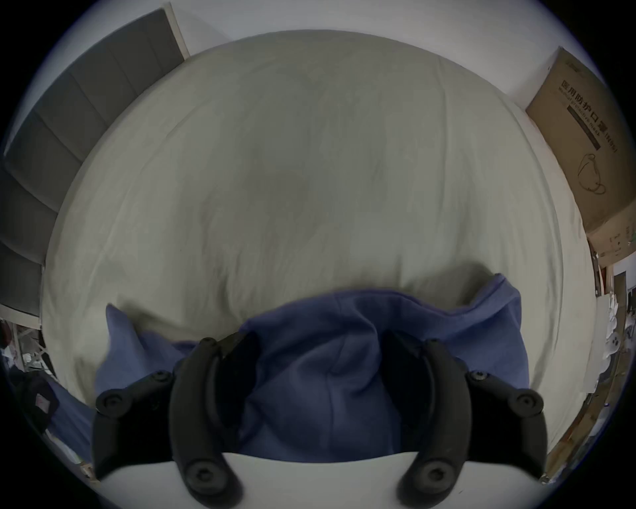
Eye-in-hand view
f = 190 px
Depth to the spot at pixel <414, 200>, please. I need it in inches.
3.4 inches from the camera.
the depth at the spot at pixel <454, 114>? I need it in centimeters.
I'd estimate 10.8 centimeters.
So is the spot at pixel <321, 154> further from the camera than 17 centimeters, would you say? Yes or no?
No.
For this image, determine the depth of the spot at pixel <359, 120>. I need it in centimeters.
Roughly 9.8 centimeters.
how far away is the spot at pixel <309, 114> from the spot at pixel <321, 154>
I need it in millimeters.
Approximately 39 millimeters.
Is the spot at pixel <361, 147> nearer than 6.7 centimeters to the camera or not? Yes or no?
No.
